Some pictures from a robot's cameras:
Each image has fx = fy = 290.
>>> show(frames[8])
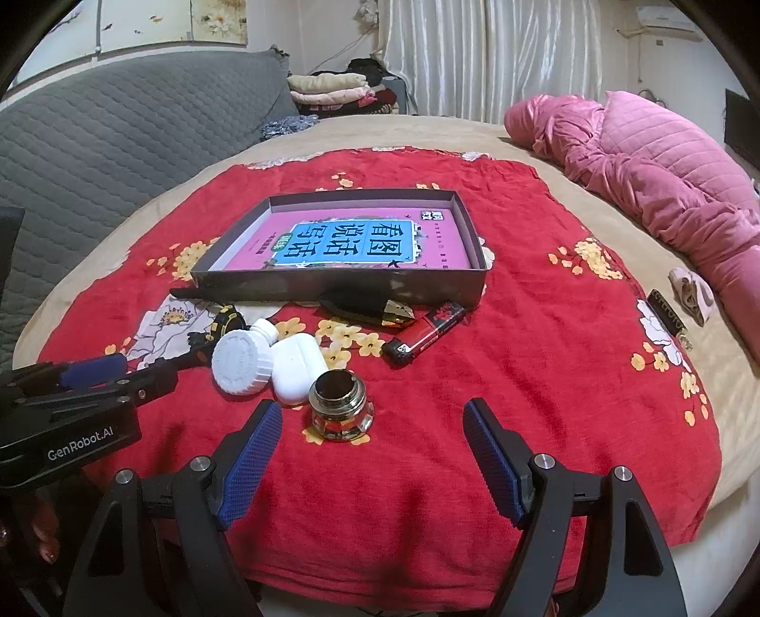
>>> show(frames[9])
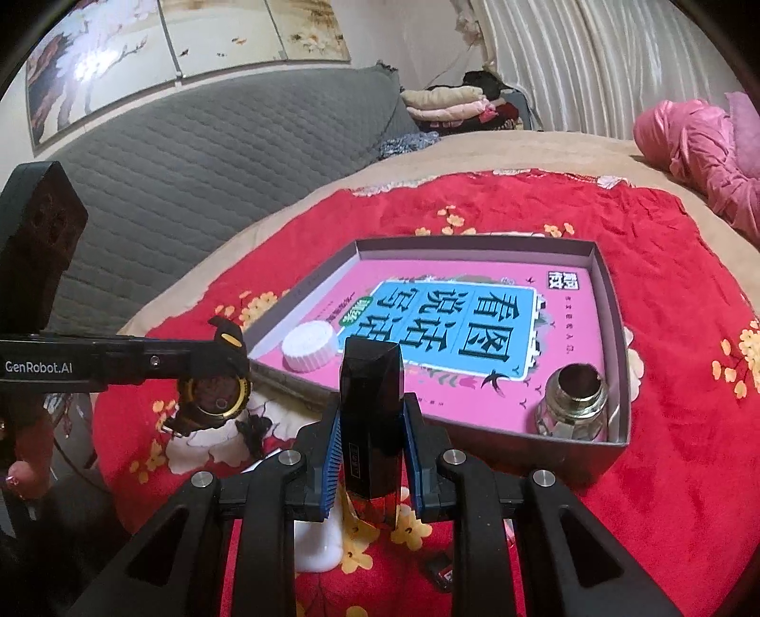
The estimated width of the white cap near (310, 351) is 5.0cm.
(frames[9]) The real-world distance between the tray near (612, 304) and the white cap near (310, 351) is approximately 24.3cm.
